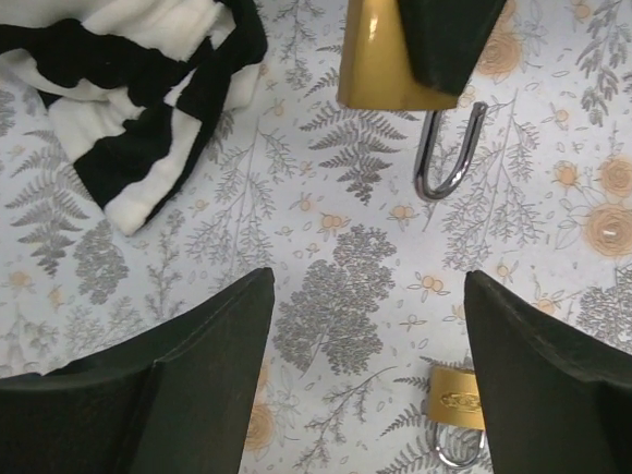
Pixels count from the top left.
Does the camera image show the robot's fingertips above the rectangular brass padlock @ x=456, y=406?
Yes.
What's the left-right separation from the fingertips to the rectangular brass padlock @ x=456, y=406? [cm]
Right by 6.1 cm.
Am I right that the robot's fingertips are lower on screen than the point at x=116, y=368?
No.
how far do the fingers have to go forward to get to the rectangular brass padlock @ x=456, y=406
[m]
0.033 m.
